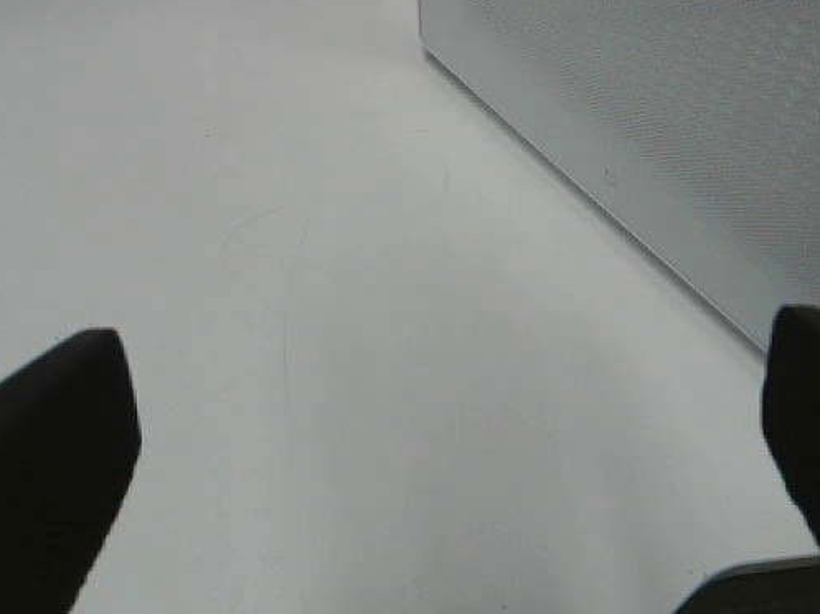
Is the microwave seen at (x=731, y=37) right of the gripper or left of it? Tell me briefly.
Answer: Looks like right.
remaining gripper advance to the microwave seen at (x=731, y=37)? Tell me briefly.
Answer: That'd be 0.219 m.
